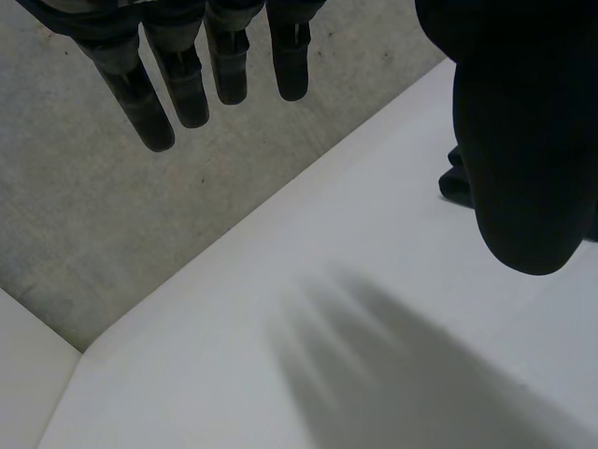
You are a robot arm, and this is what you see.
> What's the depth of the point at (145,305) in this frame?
The point at (145,305) lies at roughly 62.3 cm from the camera.
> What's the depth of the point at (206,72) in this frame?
The point at (206,72) lies at roughly 61.4 cm from the camera.
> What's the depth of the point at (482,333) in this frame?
The point at (482,333) lies at roughly 19.2 cm from the camera.
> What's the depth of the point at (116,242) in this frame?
The point at (116,242) lies at roughly 63.3 cm from the camera.
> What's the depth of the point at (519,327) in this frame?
The point at (519,327) lies at roughly 18.2 cm from the camera.
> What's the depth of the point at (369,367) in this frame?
The point at (369,367) lies at roughly 22.0 cm from the camera.
